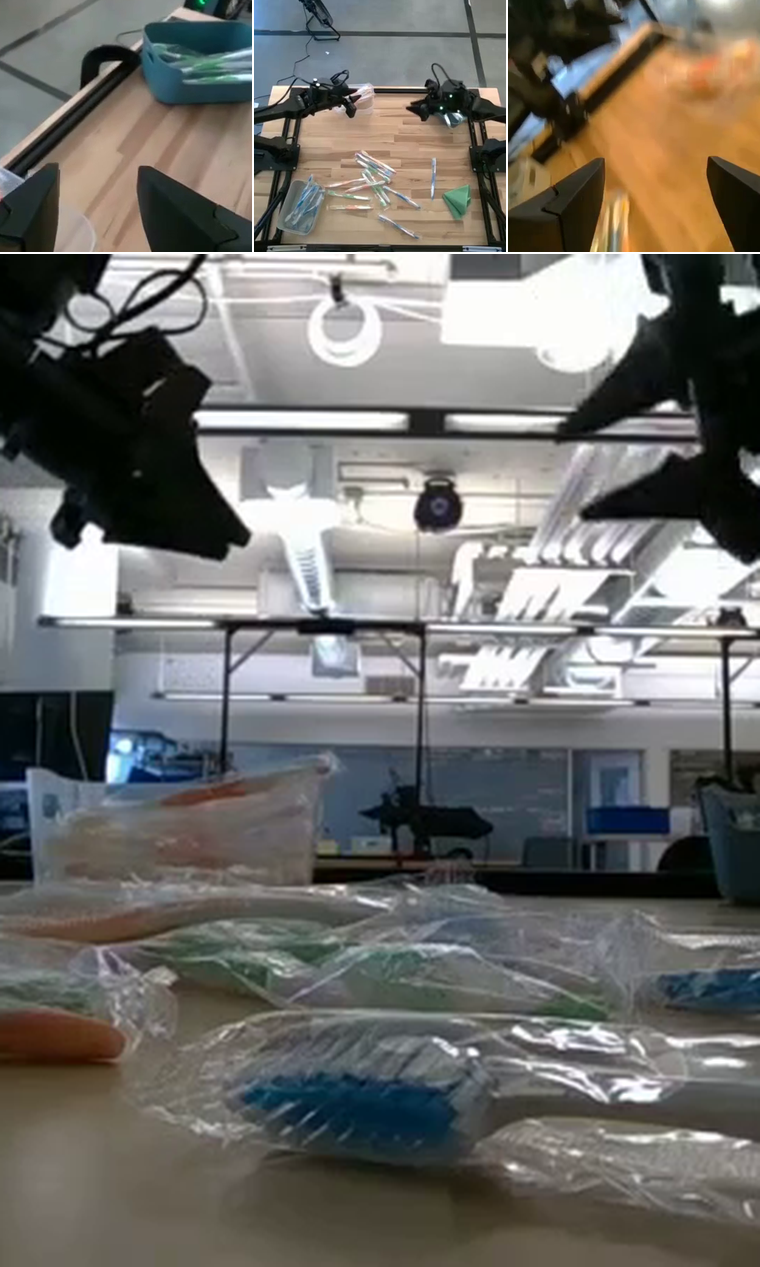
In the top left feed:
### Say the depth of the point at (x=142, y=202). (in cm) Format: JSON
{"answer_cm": 10.0}

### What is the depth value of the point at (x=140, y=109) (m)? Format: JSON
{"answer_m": 0.489}

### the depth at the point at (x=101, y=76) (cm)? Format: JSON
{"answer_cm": 53.3}

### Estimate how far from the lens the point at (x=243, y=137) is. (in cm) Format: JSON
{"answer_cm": 47.9}

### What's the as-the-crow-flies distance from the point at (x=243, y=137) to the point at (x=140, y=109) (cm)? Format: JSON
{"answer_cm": 15.4}

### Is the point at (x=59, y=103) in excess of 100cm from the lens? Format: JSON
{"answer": true}

